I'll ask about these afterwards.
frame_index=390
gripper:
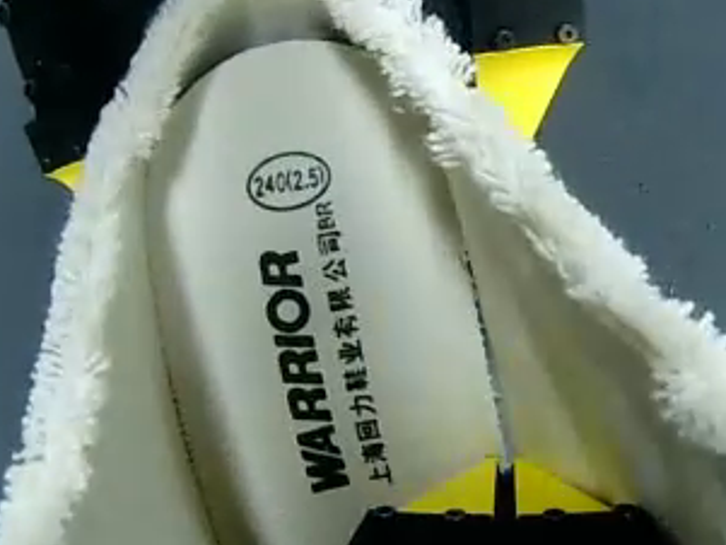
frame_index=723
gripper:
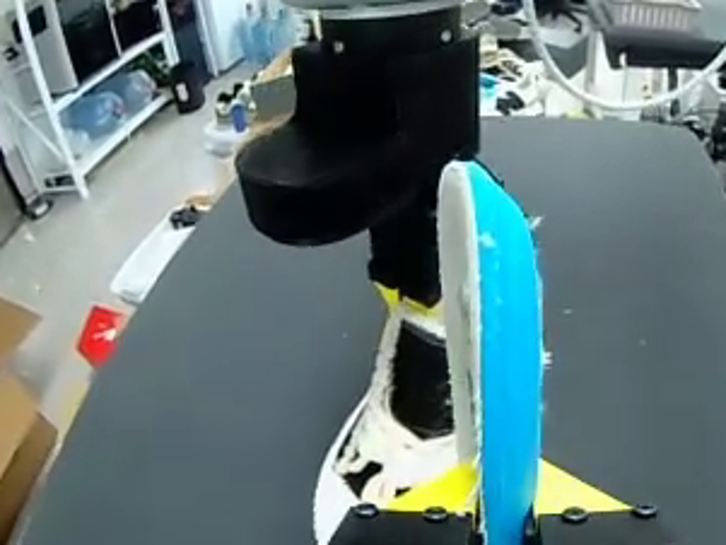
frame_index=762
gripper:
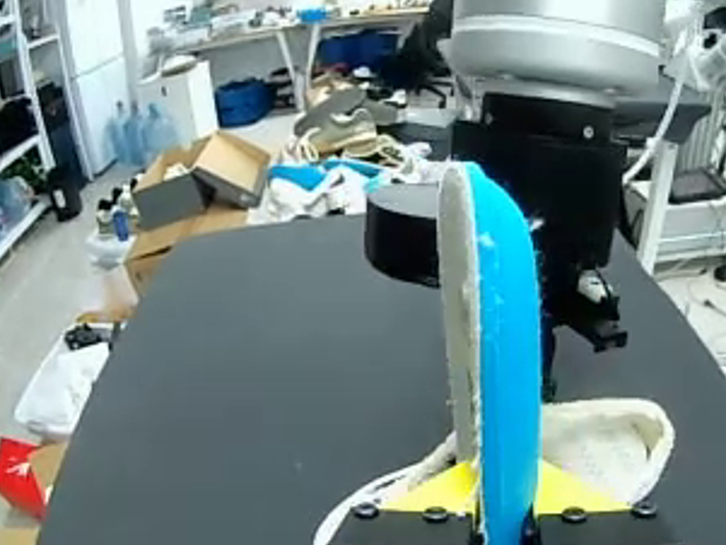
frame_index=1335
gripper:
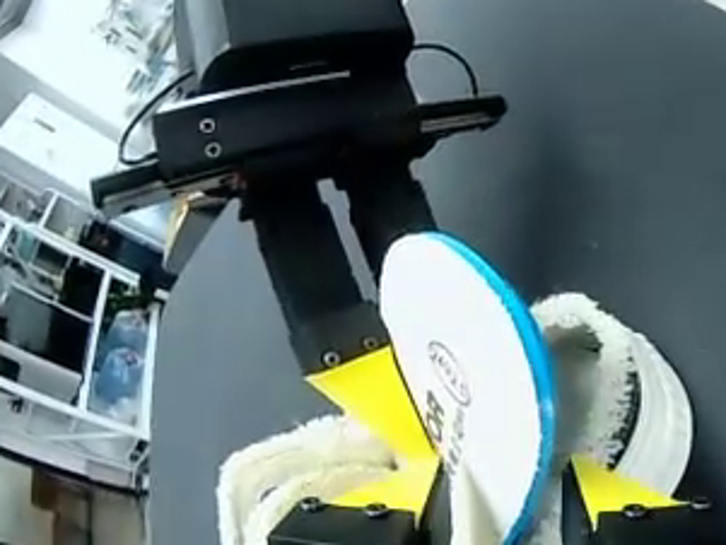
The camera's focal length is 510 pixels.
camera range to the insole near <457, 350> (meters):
0.104
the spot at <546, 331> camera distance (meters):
0.147
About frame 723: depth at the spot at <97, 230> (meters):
2.408
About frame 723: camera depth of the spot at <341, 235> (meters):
0.207
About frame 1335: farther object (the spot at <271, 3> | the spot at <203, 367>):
spot at <203, 367>
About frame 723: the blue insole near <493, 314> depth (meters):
0.083
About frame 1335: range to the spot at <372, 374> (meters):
0.130
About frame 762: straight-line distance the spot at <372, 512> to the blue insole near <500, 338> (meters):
0.040
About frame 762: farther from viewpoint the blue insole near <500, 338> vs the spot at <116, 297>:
spot at <116, 297>
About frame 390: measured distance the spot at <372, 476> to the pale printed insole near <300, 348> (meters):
0.030
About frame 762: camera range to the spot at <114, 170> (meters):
3.735
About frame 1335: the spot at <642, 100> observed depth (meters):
0.204
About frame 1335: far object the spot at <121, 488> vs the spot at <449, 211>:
spot at <121, 488>
